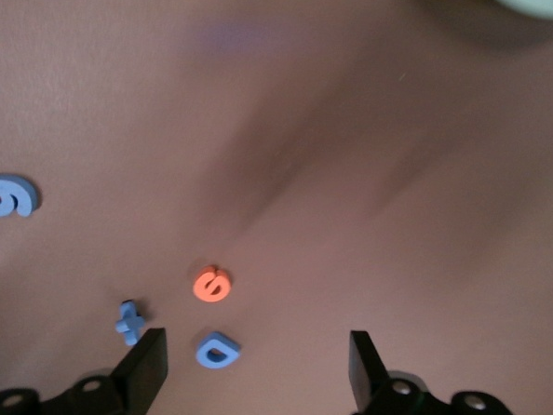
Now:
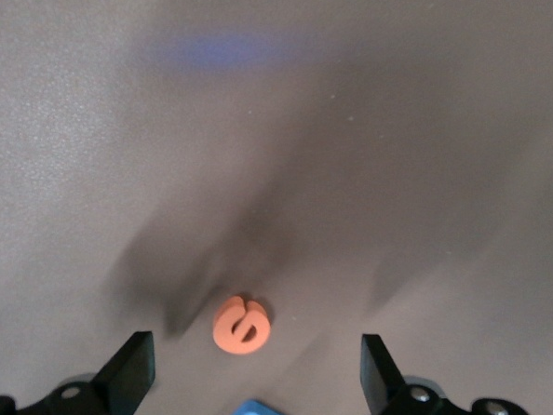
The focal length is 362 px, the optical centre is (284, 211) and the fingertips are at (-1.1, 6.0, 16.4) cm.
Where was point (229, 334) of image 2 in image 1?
[203, 289]
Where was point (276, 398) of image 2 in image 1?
[232, 331]
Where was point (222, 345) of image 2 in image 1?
[197, 295]
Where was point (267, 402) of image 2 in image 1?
[226, 333]
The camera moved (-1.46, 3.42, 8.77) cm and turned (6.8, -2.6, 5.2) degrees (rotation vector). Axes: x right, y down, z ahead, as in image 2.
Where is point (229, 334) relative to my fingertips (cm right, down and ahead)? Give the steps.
Same point in image 1: (203, 289)
Lens distortion: small
Without the rotation = (203, 289) rotated by (-6.8, 2.6, -5.2) degrees = (227, 341)
Parallax in y = 341 - 334 = 7 px, too small to triangulate
Depth ≈ 16.3 cm
Right of the camera = (x - centre x) · depth / focal length = (229 - 284) · 16.3 / 362 = -2.5 cm
Down from the camera = (y - centre y) · depth / focal length = (334 - 211) · 16.3 / 362 = 5.5 cm
From the fingertips = (right, down, depth) - fingertips = (-2.5, 5.5, 16.3) - (-1.1, 6.0, 16.4) = (-1.4, -0.5, -0.1) cm
Is that point where the fingertips would close? yes
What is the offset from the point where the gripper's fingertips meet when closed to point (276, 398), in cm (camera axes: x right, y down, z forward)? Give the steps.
Same point in image 1: (232, 331)
Lens distortion: small
Without the rotation = (232, 331) rotated by (-6.8, 2.6, -5.2) degrees = (260, 384)
Parallax in x = 260 - 276 = -16 px
Pixels from centre = 260 - 284 = -24 px
Depth = (focal length · move right - pixels from centre · move ahead) / parallax = (362 · (-1.46) - (-24) · 8.77) / (-16) = (-528.52 - (-210.48)) / (-16) = -318.04 / (-16) = 19.9 cm
Right of the camera = (x - centre x) · depth / focal length = (276 - 284) · 19.9 / 362 = -0.4 cm
Down from the camera = (y - centre y) · depth / focal length = (398 - 211) · 19.9 / 362 = 10.3 cm
From the fingertips = (right, down, depth) - fingertips = (-0.4, 10.3, 19.9) - (-1.1, 6.0, 16.4) = (0.7, 4.3, 3.5) cm
Is that point where the fingertips would close? no
